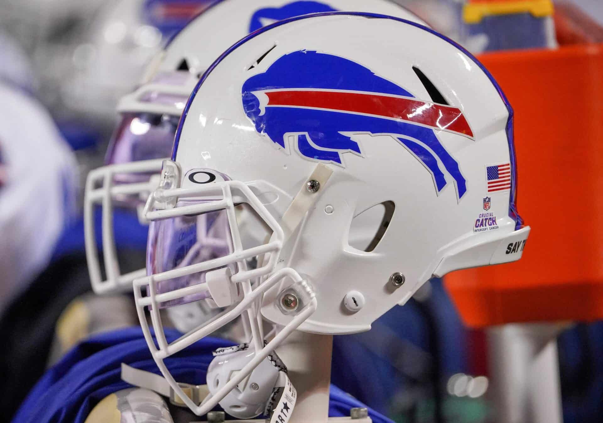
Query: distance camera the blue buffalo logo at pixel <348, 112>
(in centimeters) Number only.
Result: 88.9
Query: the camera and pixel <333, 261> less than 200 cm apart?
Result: Yes.
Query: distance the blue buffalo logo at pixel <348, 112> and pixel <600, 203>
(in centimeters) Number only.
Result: 33.9
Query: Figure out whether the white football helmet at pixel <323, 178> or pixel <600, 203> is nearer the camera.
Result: white football helmet at pixel <323, 178>
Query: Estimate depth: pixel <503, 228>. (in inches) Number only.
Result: 36.7
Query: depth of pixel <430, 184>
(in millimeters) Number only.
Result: 898
